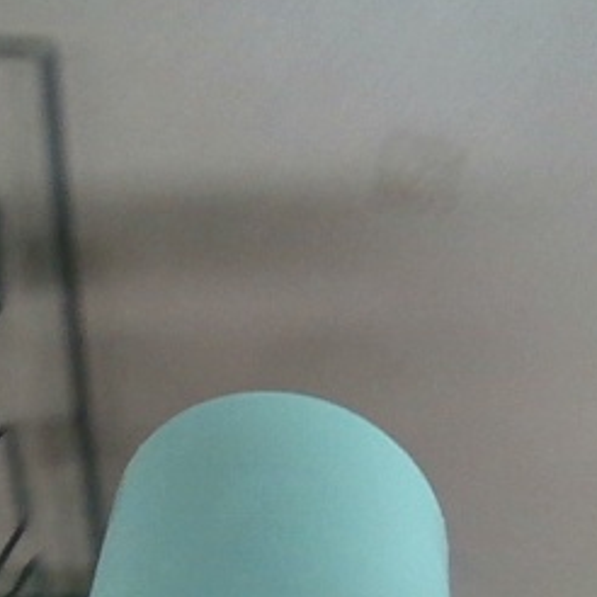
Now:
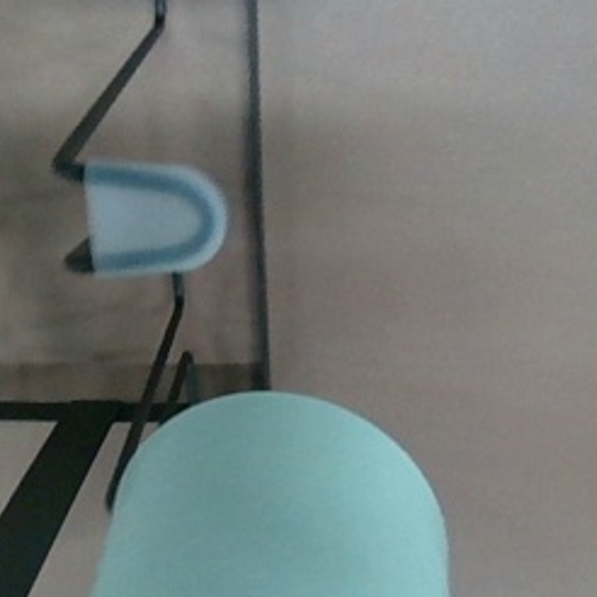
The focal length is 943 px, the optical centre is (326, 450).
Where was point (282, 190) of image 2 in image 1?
[108, 430]
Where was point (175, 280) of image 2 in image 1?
[23, 500]
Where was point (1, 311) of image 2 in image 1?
out of view
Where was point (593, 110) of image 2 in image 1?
[355, 367]
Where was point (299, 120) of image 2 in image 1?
[117, 377]
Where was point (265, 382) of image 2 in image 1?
hidden
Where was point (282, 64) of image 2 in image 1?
[100, 335]
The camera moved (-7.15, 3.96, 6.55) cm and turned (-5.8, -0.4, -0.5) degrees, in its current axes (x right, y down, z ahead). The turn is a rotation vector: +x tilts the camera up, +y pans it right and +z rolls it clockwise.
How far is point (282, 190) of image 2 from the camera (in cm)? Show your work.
Match in image 1: (108, 430)
Lens distortion: small
Corrected for the turn = (108, 430) rotated by (5.8, 0.4, 0.5) degrees = (114, 332)
Shift in x = 114 - 282 = -168 px
Pixels from centre = 114 - 326 = -212 px
Depth = (focal length * move right - pixels from centre * move ahead) / shift = (943 * (-7.15) - (-212) * 6.55) / (-168) = (-6742.45 - (-1388.6)) / (-168) = -5353.85 / (-168) = 31.9 cm
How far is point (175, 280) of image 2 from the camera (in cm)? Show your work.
Match in image 1: (23, 500)
Lens distortion: small
Corrected for the turn = (23, 500) rotated by (5.8, 0.4, 0.5) degrees = (30, 402)
Shift in x = 30 - 175 = -145 px
Pixels from centre = 30 - 326 = -296 px
Depth = (focal length * move right - pixels from centre * move ahead) / shift = (943 * (-7.15) - (-296) * 6.55) / (-145) = (-6742.45 - (-1938.8)) / (-145) = -4803.65 / (-145) = 33.1 cm
